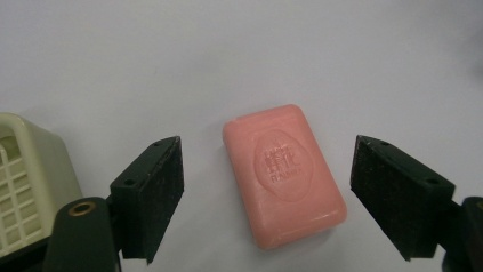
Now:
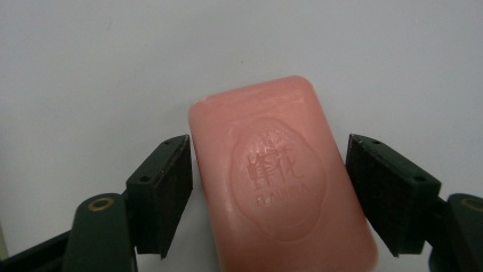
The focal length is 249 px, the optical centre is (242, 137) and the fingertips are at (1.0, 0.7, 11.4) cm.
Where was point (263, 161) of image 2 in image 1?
[274, 156]
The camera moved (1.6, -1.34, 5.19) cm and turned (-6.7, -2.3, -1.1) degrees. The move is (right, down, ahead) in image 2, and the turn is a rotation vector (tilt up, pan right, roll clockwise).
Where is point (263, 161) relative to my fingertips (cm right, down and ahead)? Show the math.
Same point in image 1: (274, 156)
Lens distortion: small
With the camera's turn undone = (274, 156) rotated by (6.7, 2.3, 1.1) degrees = (284, 128)
Shift in y = 128 − 161 = -33 px
Pixels from centre = 128 − 137 = -9 px
Depth = (focal length × move down − pixels from centre × move ahead) / shift = (249 × (-1.34) − (-9) × 5.19) / (-33) = (-333.66 − (-46.71)) / (-33) = -286.95 / (-33) = 8.7 cm
Right of the camera = (x − centre x) × depth / focal length = (263 − 242) × 8.7 / 249 = 0.7 cm
Down from the camera = (y − centre y) × depth / focal length = (161 − 137) × 8.7 / 249 = 0.8 cm
Offset = (right, down, depth) − fingertips = (0.7, 0.8, 8.7) − (1.0, 0.7, 11.4) = (-0.3, 0.1, -2.7) cm
If I closed now, would that point be between the fingertips? maybe
